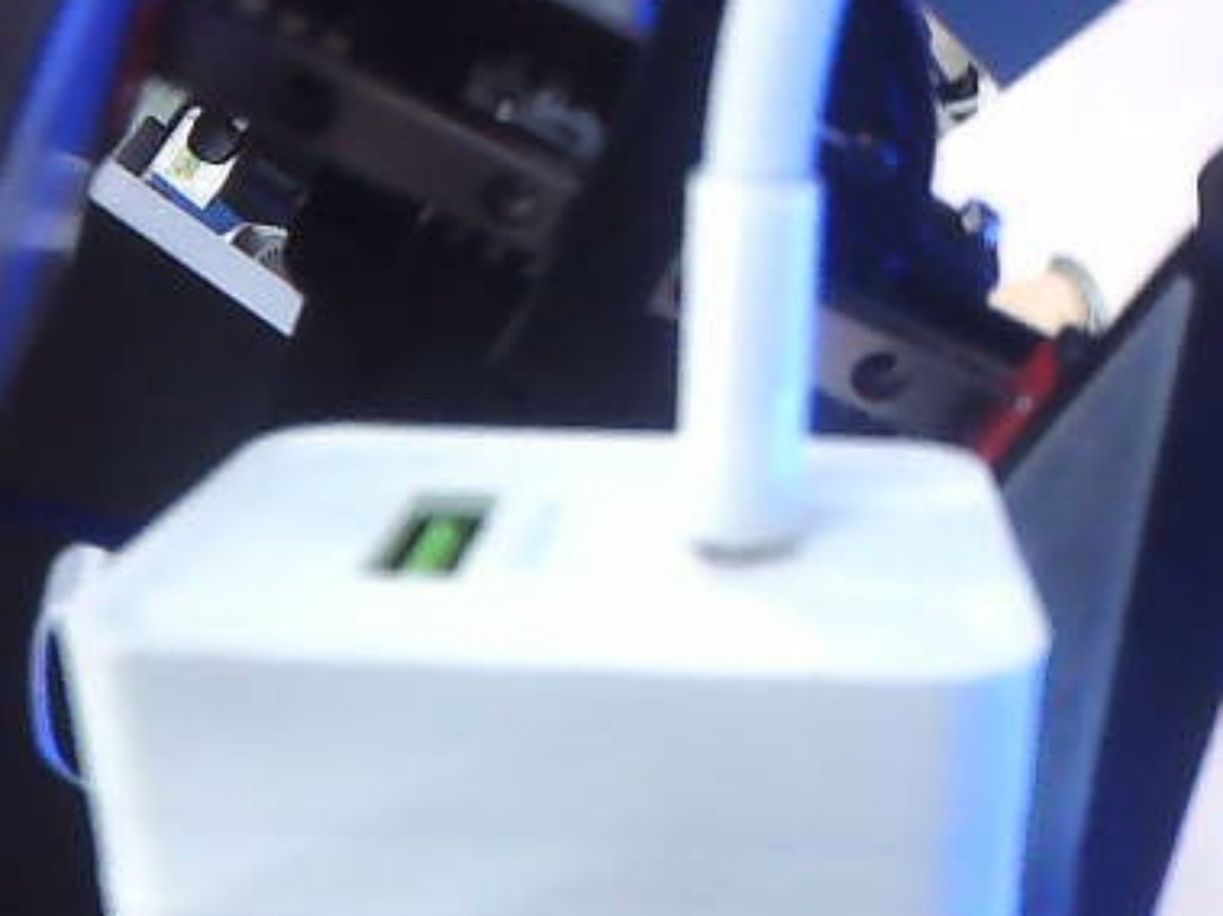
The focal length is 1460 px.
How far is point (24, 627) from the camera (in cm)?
40.0
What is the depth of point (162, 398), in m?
0.465
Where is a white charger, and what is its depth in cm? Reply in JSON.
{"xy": [563, 785], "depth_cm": 6.2}
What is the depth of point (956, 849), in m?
0.064
